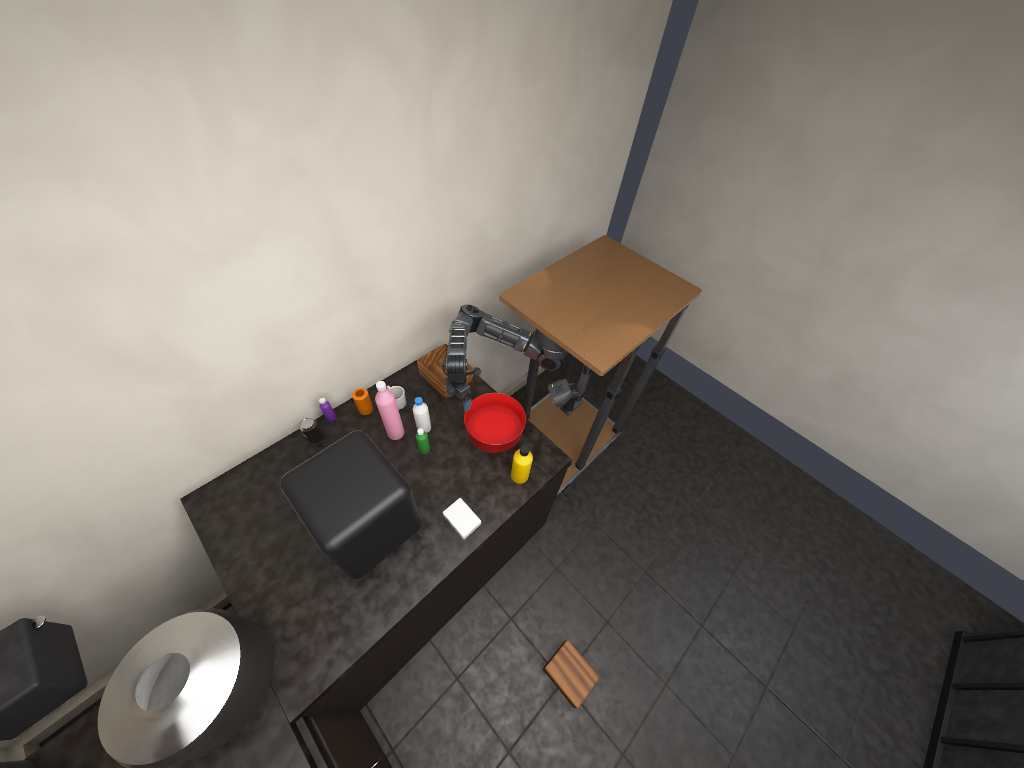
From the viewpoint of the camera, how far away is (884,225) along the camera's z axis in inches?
82.11

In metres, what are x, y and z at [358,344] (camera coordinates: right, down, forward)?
(-0.661, -0.170, 1.686)

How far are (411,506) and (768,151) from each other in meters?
2.717

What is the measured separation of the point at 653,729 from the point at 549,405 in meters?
1.858

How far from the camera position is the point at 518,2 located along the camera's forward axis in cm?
127.3

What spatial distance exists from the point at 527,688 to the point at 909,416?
2802mm

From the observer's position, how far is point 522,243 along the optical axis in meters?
2.068

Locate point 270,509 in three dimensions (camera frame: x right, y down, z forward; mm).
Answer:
(-937, 487, 1519)

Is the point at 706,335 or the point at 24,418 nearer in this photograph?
the point at 24,418

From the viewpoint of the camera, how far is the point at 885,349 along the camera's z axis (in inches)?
93.21

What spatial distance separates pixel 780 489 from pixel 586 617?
65.89 inches

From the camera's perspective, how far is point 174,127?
0.891 meters

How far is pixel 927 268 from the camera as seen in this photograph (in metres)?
2.052

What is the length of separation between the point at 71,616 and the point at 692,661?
109.41 inches

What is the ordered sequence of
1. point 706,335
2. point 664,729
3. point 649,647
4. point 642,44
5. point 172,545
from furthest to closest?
point 706,335 > point 649,647 > point 664,729 > point 642,44 > point 172,545

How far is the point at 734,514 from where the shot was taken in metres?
2.615

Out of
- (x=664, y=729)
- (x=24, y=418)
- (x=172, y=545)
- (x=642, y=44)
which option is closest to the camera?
(x=24, y=418)

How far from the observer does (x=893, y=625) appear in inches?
89.32

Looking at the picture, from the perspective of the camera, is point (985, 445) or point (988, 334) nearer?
point (988, 334)

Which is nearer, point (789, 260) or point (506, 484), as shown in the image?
point (506, 484)

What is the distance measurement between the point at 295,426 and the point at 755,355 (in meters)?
3.101

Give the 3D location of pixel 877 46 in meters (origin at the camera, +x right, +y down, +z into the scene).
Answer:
(1.671, -1.543, 1.791)

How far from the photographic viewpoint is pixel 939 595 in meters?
2.389
